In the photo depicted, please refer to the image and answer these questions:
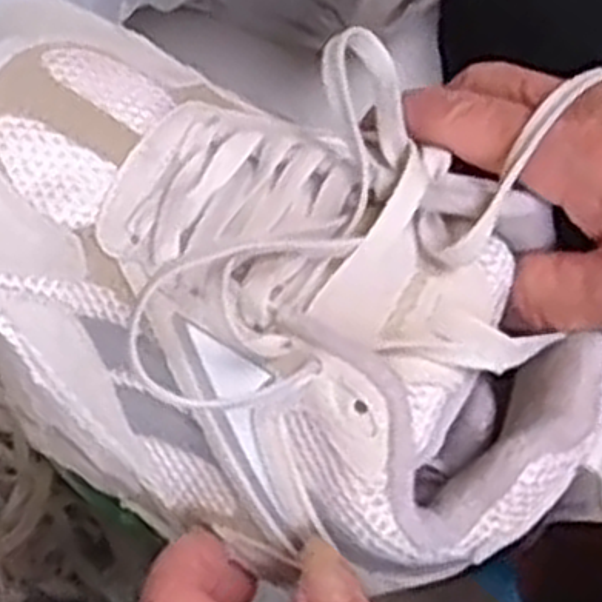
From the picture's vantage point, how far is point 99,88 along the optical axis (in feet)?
1.160

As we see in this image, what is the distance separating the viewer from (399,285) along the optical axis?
0.335 metres

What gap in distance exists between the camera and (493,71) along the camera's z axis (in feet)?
1.205

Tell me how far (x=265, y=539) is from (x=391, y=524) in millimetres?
44

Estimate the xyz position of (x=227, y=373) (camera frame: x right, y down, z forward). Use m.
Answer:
(-0.020, 0.019, 0.327)

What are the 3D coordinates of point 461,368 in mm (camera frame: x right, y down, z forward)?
(43, 18, 331)

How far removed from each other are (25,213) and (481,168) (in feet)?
0.439

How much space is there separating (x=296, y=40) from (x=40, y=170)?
18.61 inches

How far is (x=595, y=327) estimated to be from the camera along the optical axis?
1.128ft

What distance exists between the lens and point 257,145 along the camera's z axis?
350 mm

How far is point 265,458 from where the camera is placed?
0.330 meters

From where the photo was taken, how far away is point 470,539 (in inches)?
13.12

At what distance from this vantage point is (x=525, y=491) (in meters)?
0.334

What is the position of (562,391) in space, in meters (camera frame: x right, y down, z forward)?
(0.073, 0.025, 0.347)

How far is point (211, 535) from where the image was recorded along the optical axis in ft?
1.155

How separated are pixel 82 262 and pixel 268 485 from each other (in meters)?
0.084
